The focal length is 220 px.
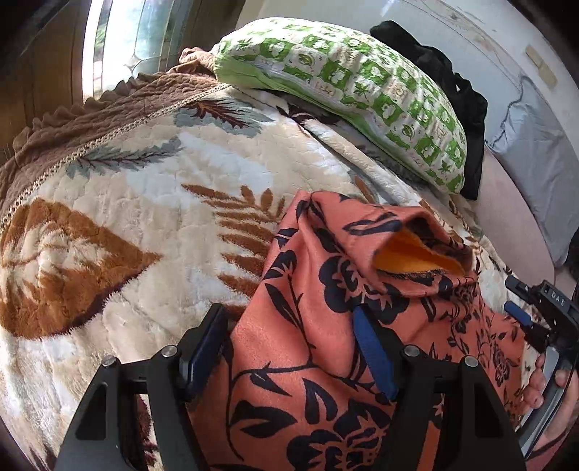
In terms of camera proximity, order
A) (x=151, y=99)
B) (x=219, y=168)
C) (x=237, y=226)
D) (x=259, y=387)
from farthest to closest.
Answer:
(x=151, y=99) → (x=219, y=168) → (x=237, y=226) → (x=259, y=387)

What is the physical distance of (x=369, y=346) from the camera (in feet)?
0.286

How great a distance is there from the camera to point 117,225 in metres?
0.122

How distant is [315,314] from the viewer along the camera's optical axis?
4.38 inches

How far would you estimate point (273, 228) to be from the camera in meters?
0.174

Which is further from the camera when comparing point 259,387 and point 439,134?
point 439,134

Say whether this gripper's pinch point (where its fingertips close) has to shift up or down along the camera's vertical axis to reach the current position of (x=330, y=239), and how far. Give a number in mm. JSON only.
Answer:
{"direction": "up", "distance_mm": 41}

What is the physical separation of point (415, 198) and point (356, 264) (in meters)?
0.259

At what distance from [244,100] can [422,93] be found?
0.294 metres

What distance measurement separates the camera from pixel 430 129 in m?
0.263

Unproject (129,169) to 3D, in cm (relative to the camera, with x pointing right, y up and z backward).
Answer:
(-14.1, 7.0, -15.0)

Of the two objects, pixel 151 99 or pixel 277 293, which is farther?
pixel 151 99

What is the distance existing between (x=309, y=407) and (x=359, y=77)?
374mm

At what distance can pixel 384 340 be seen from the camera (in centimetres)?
8.0

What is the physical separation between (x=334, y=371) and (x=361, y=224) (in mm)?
88

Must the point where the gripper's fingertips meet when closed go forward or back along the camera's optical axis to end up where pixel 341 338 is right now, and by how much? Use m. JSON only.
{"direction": "back", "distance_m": 0.026}

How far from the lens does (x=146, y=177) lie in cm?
15.4

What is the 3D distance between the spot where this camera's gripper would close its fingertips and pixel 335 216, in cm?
6.7

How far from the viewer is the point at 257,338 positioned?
0.098 m

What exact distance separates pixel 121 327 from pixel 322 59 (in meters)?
0.366

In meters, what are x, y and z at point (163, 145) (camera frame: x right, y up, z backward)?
(-0.128, 0.106, -0.182)

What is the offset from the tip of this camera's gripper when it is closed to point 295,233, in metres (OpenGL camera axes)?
(0.005, 0.045, -0.010)

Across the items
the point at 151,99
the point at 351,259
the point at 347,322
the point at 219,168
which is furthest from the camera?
the point at 151,99

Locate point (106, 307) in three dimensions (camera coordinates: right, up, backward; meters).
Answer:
(-0.104, -0.033, -0.091)

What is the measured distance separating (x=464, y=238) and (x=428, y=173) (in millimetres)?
173

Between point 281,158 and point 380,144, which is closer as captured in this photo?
point 281,158

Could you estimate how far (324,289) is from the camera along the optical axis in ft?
0.384
